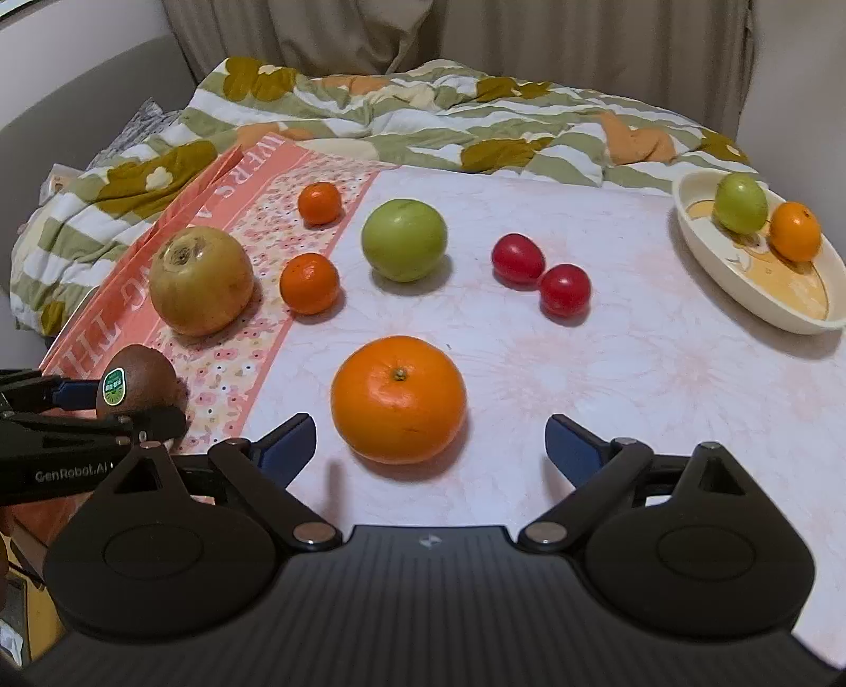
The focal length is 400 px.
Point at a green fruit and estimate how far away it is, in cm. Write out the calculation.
Pixel: (403, 234)
Edge pixels: (381, 275), (425, 204)
Apparent size = sqrt((425 - 381)^2 + (275 - 204)^2) = 84 px
Physical size ≈ 5.0 cm
Distance from the camera = focal length * physical size / apparent size = 400 * 5.0 / 84 = 23.8 cm
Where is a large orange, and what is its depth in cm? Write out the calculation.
Pixel: (397, 395)
Edge pixels: (331, 400), (466, 400)
Apparent size = 466 - 331 = 135 px
Physical size ≈ 5.6 cm
Distance from the camera = focal length * physical size / apparent size = 400 * 5.6 / 135 = 16.6 cm
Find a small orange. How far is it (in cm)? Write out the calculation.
Pixel: (310, 282)
Edge pixels: (288, 305), (331, 262)
Apparent size = sqrt((331 - 288)^2 + (305 - 262)^2) = 61 px
Physical size ≈ 3.6 cm
Distance from the camera = focal length * physical size / apparent size = 400 * 3.6 / 61 = 23.6 cm
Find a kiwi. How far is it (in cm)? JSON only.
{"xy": [139, 380], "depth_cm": 16.9}
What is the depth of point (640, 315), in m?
0.22
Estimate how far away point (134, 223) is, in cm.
68.5
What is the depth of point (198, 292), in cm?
20.3
